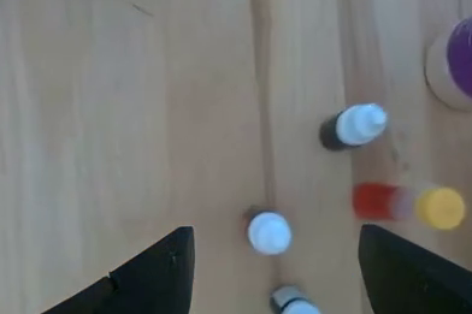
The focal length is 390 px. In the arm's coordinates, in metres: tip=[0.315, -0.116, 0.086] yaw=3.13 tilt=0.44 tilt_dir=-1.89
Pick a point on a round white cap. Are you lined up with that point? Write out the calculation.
Round white cap: at (269, 232)
Spot straight below the gripper: (234, 221)
Error right in the picture ≈ 0.009 m
Error up in the picture ≈ -0.003 m
Picture right, in the arm's axes = (cos(yaw), sin(yaw)) = (cos(3.13), sin(3.13)) = (-1.000, 0.012)
Picture up, in the arm's axes = (-sin(yaw), cos(yaw)) = (-0.012, -1.000)
Move = error right * picture right + error up * picture up = 0.009 * (-1.000, 0.012) + (-0.003) * (-0.012, -1.000) = (-0.009, 0.003) m
Goal = tip + move = (0.315, -0.116) + (-0.009, 0.003) = (0.306, -0.113) m
Distance to move = sqrt((-0.009)^2 + 0.003^2) = 0.009 m
Lined up (within 0.02 m)? 0.009 < 0.02, so yes
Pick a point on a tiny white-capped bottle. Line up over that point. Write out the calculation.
Tiny white-capped bottle: at (352, 129)
Spot straight below the gripper: (234, 221)
Error right in the picture ≈ 0.047 m
Error up in the picture ≈ 0.042 m
Picture right, in the arm's axes = (cos(yaw), sin(yaw)) = (cos(3.13), sin(3.13)) = (-1.000, 0.012)
Picture up, in the arm's axes = (-sin(yaw), cos(yaw)) = (-0.012, -1.000)
Move = error right * picture right + error up * picture up = 0.047 * (-1.000, 0.012) + 0.042 * (-0.012, -1.000) = (-0.048, -0.041) m
Goal = tip + move = (0.315, -0.116) + (-0.048, -0.041) = (0.267, -0.157) m
Distance to move = sqrt((-0.048)^2 + (-0.041)^2) = 0.063 m
Lined up before the move (within 0.02 m)? 0.063 >= 0.02, so no
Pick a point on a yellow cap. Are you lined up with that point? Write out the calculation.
Yellow cap: at (441, 207)
Spot straight below the gripper: (234, 221)
Error right in the picture ≈ 0.069 m
Error up in the picture ≈ 0.008 m
Picture right, in the arm's axes = (cos(yaw), sin(yaw)) = (cos(3.13), sin(3.13)) = (-1.000, 0.012)
Picture up, in the arm's axes = (-sin(yaw), cos(yaw)) = (-0.012, -1.000)
Move = error right * picture right + error up * picture up = 0.069 * (-1.000, 0.012) + 0.008 * (-0.012, -1.000) = (-0.069, -0.007) m
Goal = tip + move = (0.315, -0.116) + (-0.069, -0.007) = (0.246, -0.123) m
Distance to move = sqrt((-0.069)^2 + (-0.007)^2) = 0.069 m
Lined up (within 0.02 m)? 0.069 >= 0.02, so no
